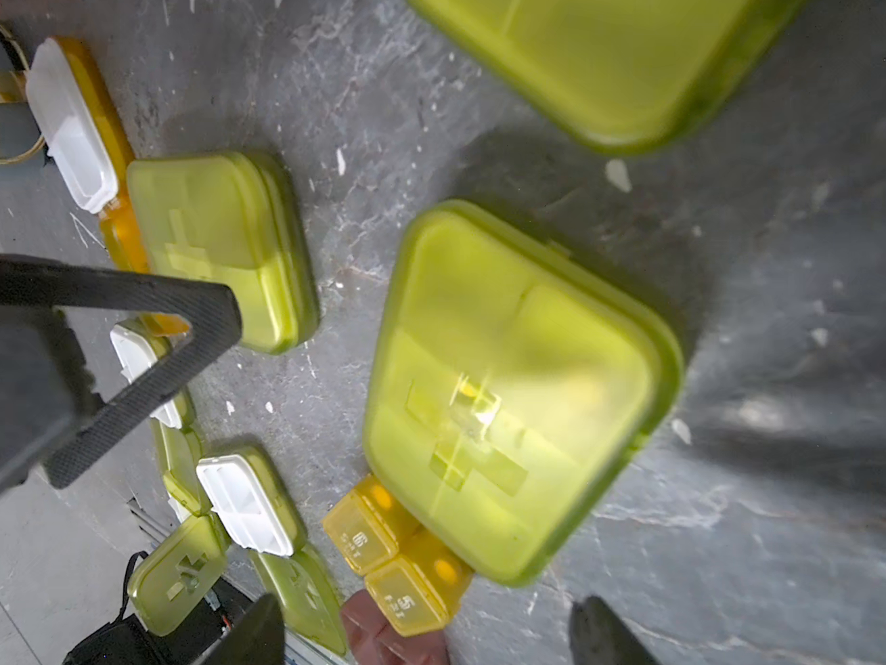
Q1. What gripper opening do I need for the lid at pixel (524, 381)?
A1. 69 millimetres

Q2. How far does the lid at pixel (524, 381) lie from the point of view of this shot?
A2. 104 millimetres

